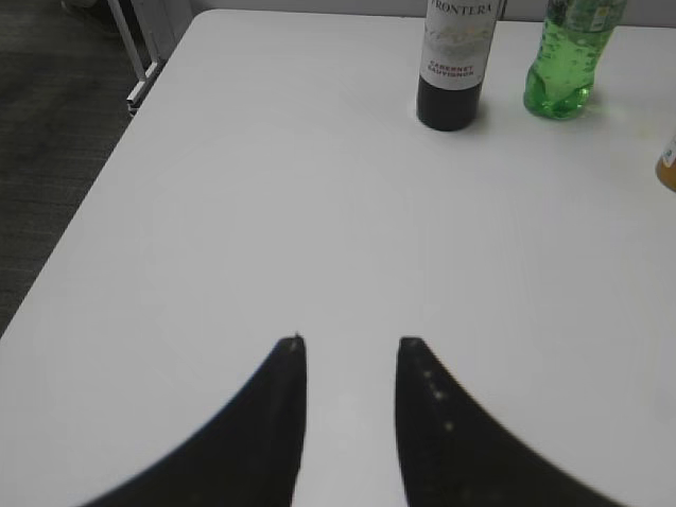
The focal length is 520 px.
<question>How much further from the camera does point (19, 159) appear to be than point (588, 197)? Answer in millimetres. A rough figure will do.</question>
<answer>1203</answer>
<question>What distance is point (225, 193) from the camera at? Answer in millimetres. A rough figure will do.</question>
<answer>484</answer>
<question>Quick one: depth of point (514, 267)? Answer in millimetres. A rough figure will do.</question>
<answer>412</answer>
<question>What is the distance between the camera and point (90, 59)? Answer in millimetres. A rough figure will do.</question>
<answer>2005</answer>
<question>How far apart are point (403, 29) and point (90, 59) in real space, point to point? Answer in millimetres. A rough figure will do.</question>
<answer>1767</answer>
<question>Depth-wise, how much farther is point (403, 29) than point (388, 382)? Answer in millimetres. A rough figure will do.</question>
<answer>287</answer>
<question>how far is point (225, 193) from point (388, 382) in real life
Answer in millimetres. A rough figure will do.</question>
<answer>236</answer>
